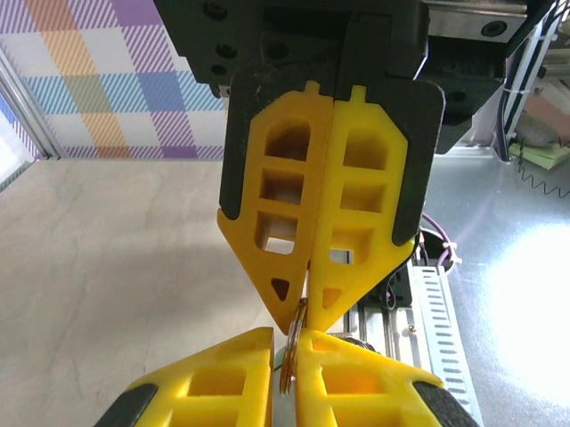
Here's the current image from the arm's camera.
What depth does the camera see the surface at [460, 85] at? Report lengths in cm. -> Maybe 10.8 cm.
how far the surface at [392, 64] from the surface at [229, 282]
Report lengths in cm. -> My estimate is 45.7 cm.
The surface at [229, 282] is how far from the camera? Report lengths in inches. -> Around 20.0 in.
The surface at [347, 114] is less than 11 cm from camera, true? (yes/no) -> Yes
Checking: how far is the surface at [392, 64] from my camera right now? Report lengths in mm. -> Roughly 82 mm from the viewpoint.
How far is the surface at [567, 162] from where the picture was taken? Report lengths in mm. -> The camera is 633 mm from the surface at [567, 162].
